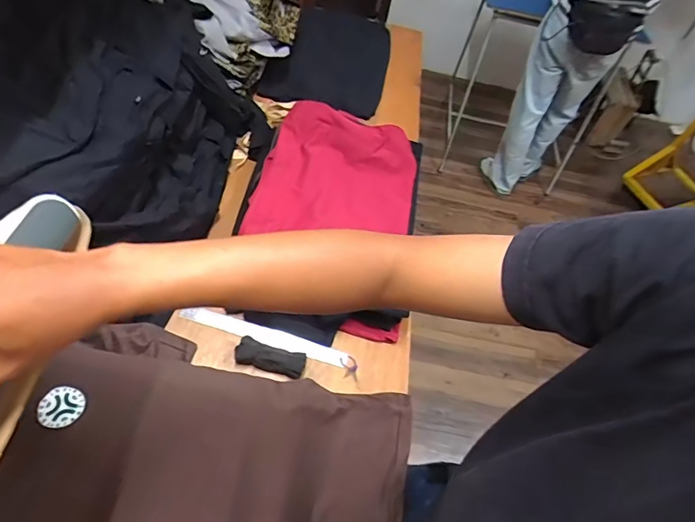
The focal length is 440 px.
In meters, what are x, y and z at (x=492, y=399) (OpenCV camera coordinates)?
(0.549, 0.526, 1.673)

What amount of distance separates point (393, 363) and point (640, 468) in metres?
0.596

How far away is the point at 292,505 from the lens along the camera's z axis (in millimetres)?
665

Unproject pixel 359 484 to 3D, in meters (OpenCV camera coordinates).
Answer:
(0.020, 0.355, 0.701)

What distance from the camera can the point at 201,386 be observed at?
2.203ft

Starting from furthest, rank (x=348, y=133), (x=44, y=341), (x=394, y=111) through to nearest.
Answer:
(x=394, y=111)
(x=348, y=133)
(x=44, y=341)

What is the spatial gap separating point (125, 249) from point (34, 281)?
62 millimetres

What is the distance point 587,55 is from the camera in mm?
1833

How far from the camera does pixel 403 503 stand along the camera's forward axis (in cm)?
70.7

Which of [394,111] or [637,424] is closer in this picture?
[637,424]

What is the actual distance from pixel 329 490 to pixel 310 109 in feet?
2.633

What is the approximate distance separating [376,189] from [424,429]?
3.145 ft

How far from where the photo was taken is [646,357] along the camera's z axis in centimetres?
27.1

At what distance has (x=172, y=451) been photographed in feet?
2.137

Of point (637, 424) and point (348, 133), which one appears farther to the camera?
point (348, 133)

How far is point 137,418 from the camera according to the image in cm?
64.7

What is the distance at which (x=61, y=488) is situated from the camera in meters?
0.589

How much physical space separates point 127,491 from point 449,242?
0.574 metres

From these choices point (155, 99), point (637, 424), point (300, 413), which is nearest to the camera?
point (637, 424)

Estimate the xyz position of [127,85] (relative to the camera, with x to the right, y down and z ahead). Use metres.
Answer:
(-0.365, -0.291, 0.732)

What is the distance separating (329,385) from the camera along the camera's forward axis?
81.4cm

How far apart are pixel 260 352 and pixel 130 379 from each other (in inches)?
8.49

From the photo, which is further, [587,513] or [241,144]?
[241,144]
